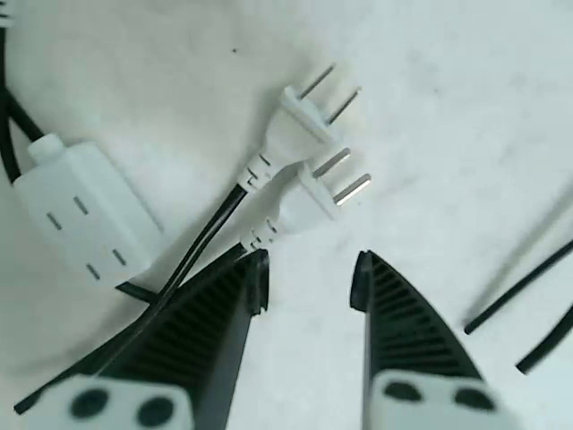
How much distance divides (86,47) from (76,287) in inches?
3.82

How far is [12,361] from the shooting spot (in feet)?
0.624

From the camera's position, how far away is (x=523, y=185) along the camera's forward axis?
5.98 inches

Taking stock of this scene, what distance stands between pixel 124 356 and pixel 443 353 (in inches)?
2.69

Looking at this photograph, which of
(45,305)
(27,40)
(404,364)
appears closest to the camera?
(404,364)

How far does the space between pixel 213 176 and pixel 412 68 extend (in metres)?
0.080

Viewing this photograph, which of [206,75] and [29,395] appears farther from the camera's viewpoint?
[29,395]

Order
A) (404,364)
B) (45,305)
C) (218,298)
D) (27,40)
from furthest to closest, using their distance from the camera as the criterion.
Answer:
(45,305) > (27,40) > (218,298) > (404,364)

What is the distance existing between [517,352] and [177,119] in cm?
17.8

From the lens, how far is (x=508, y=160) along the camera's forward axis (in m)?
0.148

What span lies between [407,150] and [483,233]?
0.155 feet

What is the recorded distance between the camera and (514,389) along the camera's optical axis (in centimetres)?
19.5

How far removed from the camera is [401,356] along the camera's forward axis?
87mm

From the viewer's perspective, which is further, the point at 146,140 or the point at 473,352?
the point at 473,352

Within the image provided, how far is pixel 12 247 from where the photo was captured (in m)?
0.165

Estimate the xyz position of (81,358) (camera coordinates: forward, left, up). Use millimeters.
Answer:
(184, 98, -65)

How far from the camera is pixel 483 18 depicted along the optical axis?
5.10 inches

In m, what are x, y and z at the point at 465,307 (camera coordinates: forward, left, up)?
(0.175, -0.073, -0.040)

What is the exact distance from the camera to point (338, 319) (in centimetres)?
17.8

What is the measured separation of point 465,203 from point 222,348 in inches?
4.28

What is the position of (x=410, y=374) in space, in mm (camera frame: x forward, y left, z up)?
(82, -23, -32)

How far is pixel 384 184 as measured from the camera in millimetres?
152

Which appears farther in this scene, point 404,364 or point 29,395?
point 29,395
